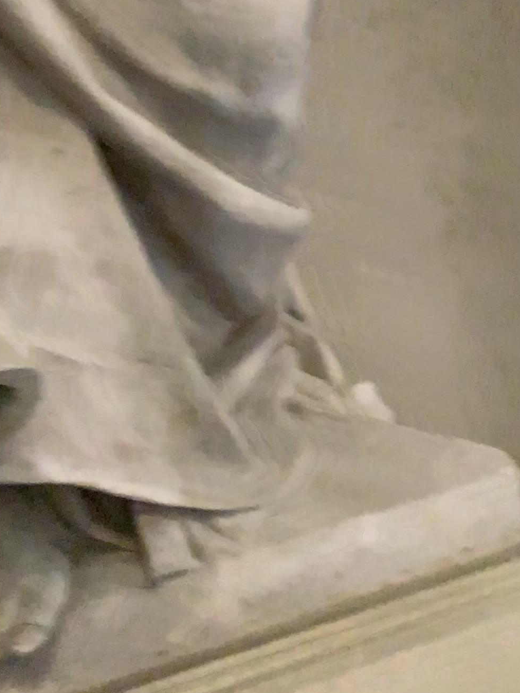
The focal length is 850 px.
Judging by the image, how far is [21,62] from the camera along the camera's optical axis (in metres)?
1.07

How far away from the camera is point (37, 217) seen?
1.11 meters

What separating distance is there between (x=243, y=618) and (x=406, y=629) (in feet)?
0.88

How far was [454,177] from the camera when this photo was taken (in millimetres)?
2345

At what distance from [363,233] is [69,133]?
140 centimetres

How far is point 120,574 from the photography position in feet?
4.45

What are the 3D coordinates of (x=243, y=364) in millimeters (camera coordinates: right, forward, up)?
(-32, 1708, -35)

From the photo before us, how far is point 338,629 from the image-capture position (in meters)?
1.39

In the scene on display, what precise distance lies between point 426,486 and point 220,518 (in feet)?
1.27

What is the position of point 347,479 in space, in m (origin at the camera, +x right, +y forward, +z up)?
(0.16, 1.55, -0.24)

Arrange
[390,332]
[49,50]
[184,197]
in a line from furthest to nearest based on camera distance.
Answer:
1. [390,332]
2. [184,197]
3. [49,50]

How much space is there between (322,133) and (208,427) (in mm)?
1287

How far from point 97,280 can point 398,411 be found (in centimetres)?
144

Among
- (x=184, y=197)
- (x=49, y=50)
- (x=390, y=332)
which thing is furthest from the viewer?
(x=390, y=332)

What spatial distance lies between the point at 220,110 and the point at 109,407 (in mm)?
473

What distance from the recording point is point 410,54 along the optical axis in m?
2.34

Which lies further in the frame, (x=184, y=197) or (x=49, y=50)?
(x=184, y=197)

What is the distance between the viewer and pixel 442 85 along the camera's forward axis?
2.33 m

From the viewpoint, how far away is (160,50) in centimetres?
122

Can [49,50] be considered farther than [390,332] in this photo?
No

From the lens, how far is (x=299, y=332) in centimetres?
208

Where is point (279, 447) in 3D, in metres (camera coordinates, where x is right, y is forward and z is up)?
(0.04, 1.63, -0.19)
